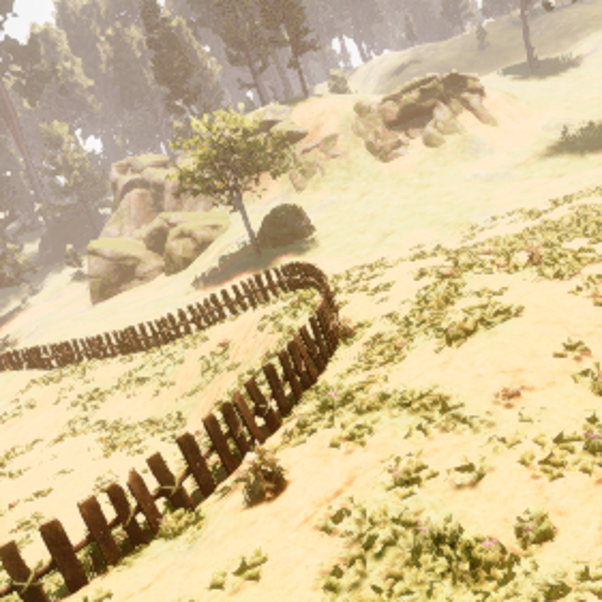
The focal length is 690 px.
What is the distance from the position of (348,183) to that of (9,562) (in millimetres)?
49471

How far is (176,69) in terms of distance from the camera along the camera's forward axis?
7867 cm

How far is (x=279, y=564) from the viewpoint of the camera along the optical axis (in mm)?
10021

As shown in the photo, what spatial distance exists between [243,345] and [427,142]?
37.5 meters

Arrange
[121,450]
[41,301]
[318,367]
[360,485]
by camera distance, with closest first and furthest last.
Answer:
[360,485] → [318,367] → [121,450] → [41,301]

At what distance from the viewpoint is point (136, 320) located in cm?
4375

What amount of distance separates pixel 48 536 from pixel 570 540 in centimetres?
807

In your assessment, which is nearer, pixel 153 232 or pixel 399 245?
pixel 399 245

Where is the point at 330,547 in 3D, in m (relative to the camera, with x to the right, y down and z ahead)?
(0.51, 3.42, 9.89)

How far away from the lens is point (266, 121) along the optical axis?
64.5 m

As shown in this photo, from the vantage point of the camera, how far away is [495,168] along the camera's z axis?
49.1 m

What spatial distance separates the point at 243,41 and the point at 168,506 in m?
70.8

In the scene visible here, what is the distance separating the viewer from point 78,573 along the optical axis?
12.2 meters

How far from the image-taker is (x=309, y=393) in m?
15.6

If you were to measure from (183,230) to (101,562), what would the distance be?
50.2 meters

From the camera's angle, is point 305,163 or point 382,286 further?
point 305,163

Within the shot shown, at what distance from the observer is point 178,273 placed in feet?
199

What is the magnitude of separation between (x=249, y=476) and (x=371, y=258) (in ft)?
97.9

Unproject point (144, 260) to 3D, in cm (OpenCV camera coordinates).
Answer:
(-1270, -371, 6364)

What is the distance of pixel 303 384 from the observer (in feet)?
52.7

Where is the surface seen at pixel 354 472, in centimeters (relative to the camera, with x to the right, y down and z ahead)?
(96, 276, 1136)

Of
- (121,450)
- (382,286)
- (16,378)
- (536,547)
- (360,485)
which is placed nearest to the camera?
(536,547)

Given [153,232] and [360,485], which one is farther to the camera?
[153,232]
